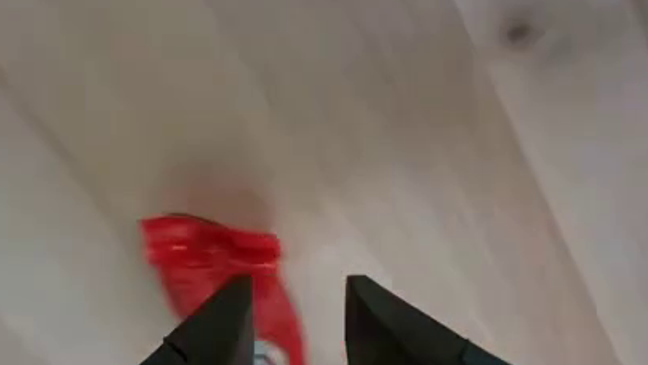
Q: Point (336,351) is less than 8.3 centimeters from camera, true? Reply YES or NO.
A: NO
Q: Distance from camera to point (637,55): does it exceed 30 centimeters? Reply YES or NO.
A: NO
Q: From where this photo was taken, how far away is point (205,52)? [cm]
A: 11.4 centimeters
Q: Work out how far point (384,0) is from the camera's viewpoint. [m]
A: 0.116 meters
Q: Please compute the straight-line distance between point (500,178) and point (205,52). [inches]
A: 3.0 inches
